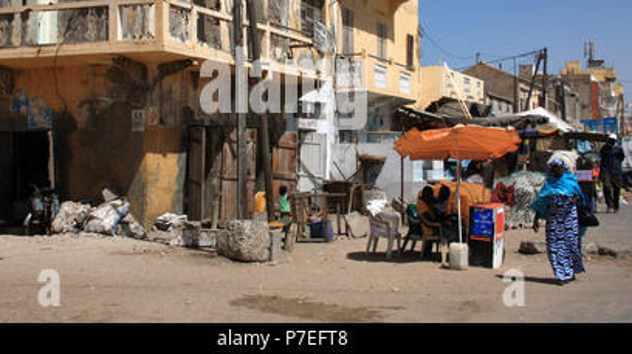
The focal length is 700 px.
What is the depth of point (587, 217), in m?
9.336
